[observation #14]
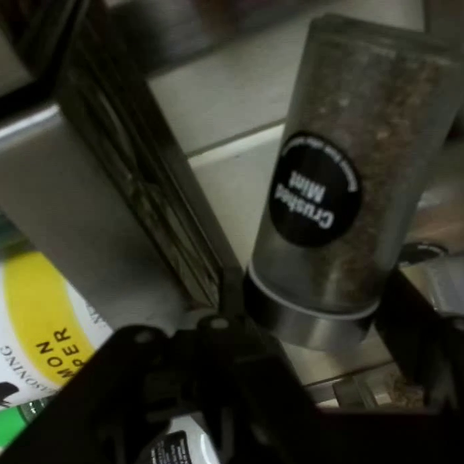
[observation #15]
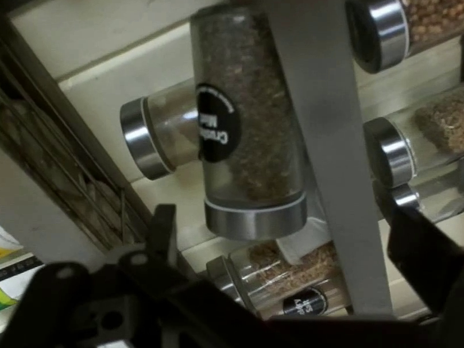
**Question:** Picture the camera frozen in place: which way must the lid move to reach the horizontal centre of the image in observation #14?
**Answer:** Right

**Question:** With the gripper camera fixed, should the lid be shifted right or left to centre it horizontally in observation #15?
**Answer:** Left

